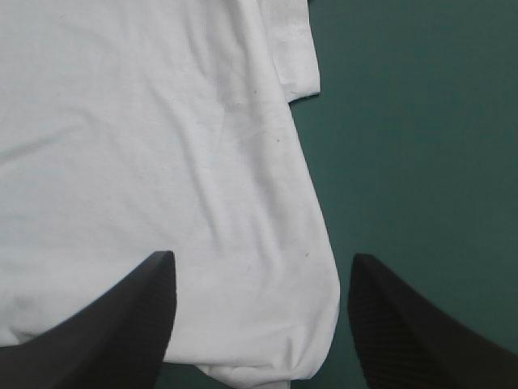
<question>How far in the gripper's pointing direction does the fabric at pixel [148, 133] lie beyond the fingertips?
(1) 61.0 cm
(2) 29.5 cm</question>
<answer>(2) 29.5 cm</answer>
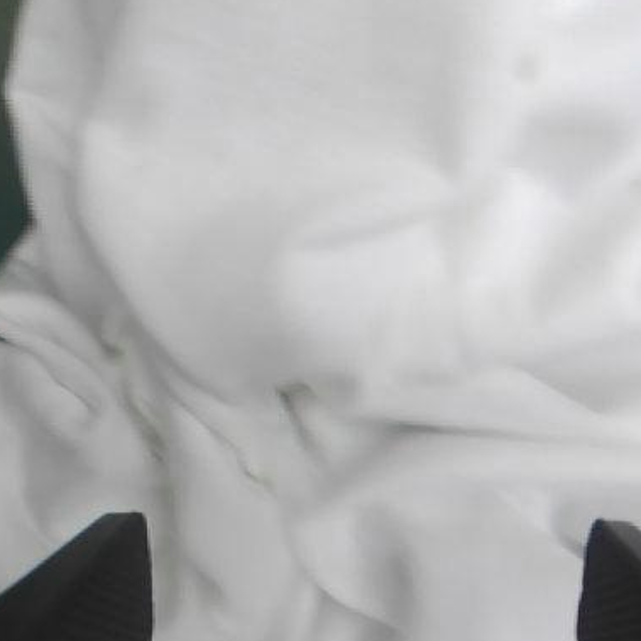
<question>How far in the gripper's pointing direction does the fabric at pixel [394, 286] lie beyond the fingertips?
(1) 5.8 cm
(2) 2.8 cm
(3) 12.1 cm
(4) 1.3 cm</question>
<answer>(1) 5.8 cm</answer>
